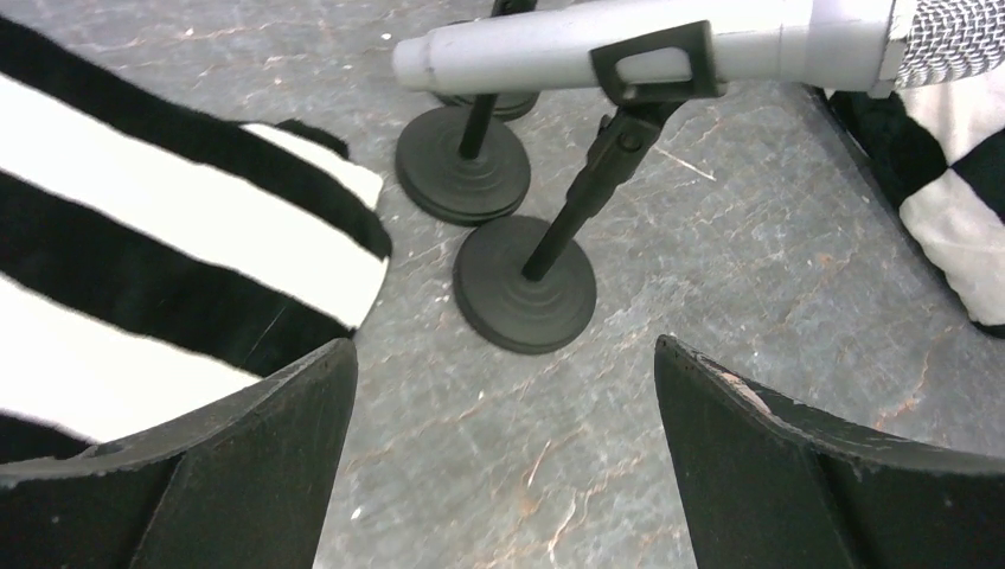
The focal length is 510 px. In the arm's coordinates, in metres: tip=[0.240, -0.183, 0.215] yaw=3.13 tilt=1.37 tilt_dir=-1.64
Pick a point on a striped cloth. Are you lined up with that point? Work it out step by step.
Striped cloth: pixel (197, 242)
Spot straight below the gripper: (417, 459)
Offset right in the image ≈ -0.144 m
Offset up in the image ≈ 0.113 m
Image right, in the arm's axes = (cos(yaw), sin(yaw)) = (cos(3.13), sin(3.13)) = (-1.000, 0.012)
Image up, in the arm's axes = (-sin(yaw), cos(yaw)) = (-0.012, -1.000)
Move = offset right * image right + offset up * image up = -0.144 * (-1.000, 0.012) + 0.113 * (-0.012, -1.000) = (0.143, -0.115) m
Goal = tip + move = (0.240, -0.183) + (0.143, -0.115) = (0.383, -0.298) m
Length of the move = sqrt(0.143^2 + (-0.115)^2) = 0.184 m
Lined up (within 0.02 m)? 0.184 >= 0.02, so no
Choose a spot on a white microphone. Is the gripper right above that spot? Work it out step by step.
White microphone: pixel (866, 46)
Spot straight below the gripper: (417, 459)
Offset right in the image ≈ 0.099 m
Offset up in the image ≈ 0.085 m
Image right, in the arm's axes = (cos(yaw), sin(yaw)) = (cos(3.13), sin(3.13)) = (-1.000, 0.012)
Image up, in the arm's axes = (-sin(yaw), cos(yaw)) = (-0.012, -1.000)
Move = offset right * image right + offset up * image up = 0.099 * (-1.000, 0.012) + 0.085 * (-0.012, -1.000) = (-0.100, -0.084) m
Goal = tip + move = (0.240, -0.183) + (-0.100, -0.084) = (0.140, -0.267) m
Length of the move = sqrt((-0.100)^2 + (-0.084)^2) = 0.131 m
Lined up (within 0.02 m)? 0.131 >= 0.02, so no
